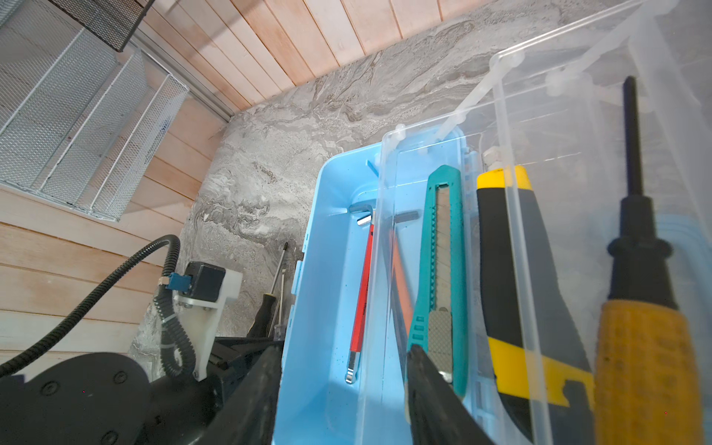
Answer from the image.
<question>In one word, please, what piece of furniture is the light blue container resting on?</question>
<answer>Table</answer>
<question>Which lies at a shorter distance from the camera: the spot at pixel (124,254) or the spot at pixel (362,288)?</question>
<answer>The spot at pixel (362,288)</answer>
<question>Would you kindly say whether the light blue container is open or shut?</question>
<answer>The light blue container is open.</answer>
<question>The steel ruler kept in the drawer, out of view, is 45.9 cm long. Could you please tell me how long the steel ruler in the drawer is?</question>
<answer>45.9 cm</answer>
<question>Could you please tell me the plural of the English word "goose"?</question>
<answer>Geese</answer>
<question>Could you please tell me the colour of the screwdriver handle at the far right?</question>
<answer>Yellow-orange</answer>
